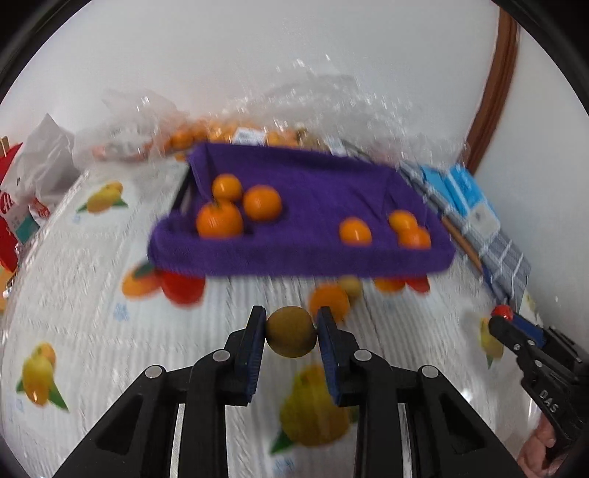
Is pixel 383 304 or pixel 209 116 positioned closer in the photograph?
pixel 383 304

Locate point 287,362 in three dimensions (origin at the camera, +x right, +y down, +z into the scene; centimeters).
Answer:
(-0.2, 7.9, 15.3)

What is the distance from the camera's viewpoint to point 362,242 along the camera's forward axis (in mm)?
219

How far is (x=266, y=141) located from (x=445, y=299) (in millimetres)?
359

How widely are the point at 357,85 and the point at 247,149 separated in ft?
1.010

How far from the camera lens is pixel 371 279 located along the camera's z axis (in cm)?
22.3

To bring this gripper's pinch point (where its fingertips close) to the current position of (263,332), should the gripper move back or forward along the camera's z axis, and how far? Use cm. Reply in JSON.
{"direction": "back", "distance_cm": 2.5}

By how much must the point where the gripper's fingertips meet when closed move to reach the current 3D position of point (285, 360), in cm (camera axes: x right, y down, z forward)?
(-0.3, 4.2, 2.4)

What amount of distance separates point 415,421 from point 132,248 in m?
0.252

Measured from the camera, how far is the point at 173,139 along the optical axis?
1.044ft

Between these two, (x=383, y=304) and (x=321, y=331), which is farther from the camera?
(x=383, y=304)

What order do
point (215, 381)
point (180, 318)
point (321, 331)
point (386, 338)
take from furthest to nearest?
1. point (386, 338)
2. point (180, 318)
3. point (321, 331)
4. point (215, 381)

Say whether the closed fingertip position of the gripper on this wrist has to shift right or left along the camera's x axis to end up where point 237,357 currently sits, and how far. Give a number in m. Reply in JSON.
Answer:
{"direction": "left", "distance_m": 0.019}

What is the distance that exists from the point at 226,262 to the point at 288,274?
5.4 cm

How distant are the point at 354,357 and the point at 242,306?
121mm

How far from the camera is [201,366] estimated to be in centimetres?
6.7

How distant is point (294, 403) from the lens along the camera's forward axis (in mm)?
131

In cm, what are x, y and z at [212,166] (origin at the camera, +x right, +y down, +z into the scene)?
(-10.7, -12.3, 28.0)

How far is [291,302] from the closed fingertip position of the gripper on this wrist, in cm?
5.9

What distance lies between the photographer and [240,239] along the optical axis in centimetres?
17.5

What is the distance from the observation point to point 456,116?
425 mm

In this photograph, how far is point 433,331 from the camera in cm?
19.1

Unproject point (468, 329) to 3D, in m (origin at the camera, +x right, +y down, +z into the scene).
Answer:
(0.213, 0.088, 0.197)

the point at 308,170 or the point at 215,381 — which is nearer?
the point at 215,381

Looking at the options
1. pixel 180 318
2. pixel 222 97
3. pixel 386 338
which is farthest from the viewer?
pixel 222 97

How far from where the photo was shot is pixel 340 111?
1.279 feet

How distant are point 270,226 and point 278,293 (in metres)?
0.077
